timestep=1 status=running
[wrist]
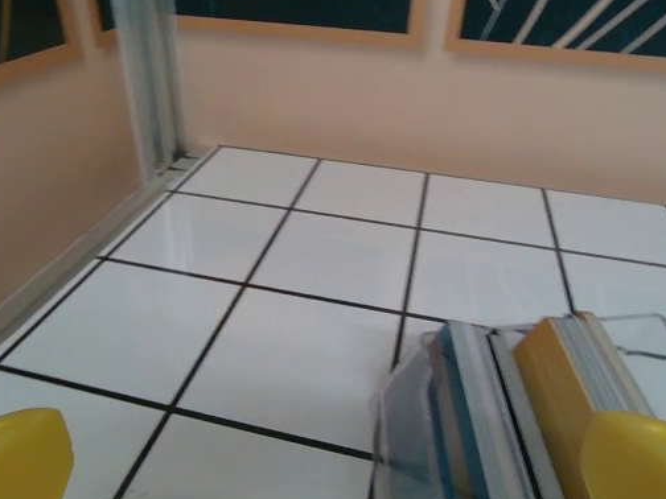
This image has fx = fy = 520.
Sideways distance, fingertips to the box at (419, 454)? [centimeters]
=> 3.6 to the right
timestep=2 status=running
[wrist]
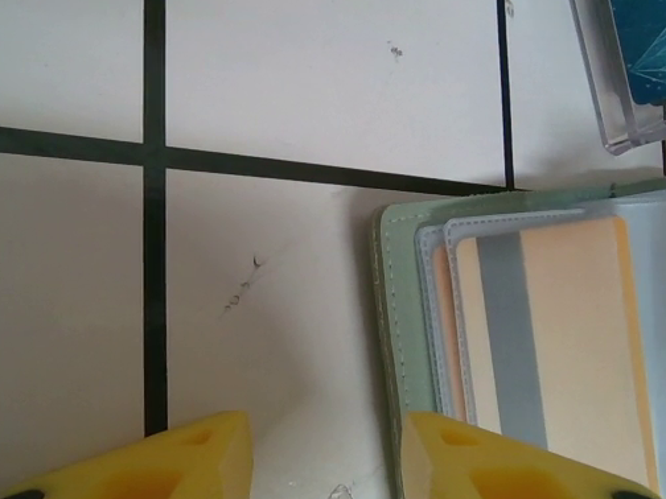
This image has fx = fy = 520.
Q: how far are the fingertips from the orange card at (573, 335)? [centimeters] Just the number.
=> 9.1
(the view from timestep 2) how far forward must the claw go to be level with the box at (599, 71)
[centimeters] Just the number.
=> 11.7
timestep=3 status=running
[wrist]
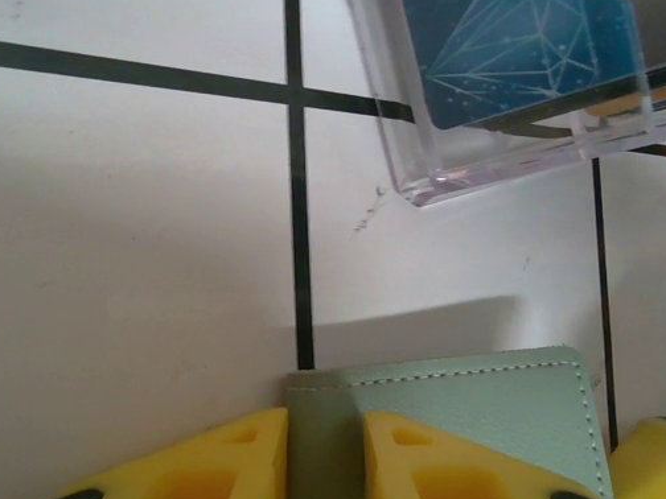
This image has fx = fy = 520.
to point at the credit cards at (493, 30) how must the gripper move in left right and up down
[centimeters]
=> 3.2 to the right, then 6.5 up
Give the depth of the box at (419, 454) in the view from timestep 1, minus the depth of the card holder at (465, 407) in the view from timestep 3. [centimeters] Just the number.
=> 9.6
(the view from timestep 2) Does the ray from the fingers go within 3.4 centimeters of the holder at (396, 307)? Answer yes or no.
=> yes
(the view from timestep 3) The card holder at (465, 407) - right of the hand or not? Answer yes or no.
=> yes
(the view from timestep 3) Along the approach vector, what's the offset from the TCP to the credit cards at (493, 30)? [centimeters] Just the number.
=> 3.8
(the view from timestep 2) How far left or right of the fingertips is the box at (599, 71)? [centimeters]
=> 9.4 to the right
